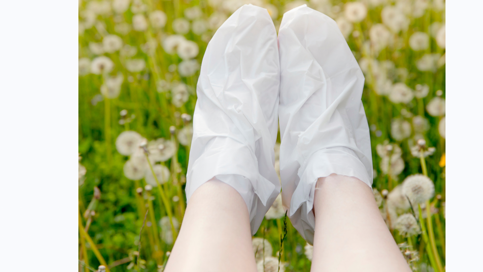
### would the white fluffy dandelion puff at [418, 188] be more than 5 centimeters across
no

### Is the plastic bootie cuff at [319, 111]'s width bigger than 4.6 centimeters?
yes

### What's the overall length of the plastic bootie cuff at [319, 111]? Roughly is fine.
roughly 30 centimeters

